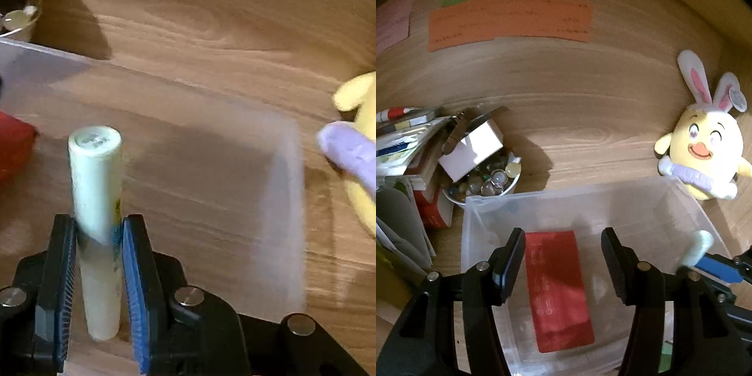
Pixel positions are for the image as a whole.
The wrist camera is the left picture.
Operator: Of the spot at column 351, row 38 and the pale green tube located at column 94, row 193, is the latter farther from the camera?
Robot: no
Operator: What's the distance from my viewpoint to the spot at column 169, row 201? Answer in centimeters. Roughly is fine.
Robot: 24 centimeters
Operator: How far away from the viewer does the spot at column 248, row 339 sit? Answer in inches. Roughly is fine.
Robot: 3 inches
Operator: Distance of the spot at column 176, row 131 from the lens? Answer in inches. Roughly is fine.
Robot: 9 inches
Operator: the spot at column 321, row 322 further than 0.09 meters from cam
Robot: yes
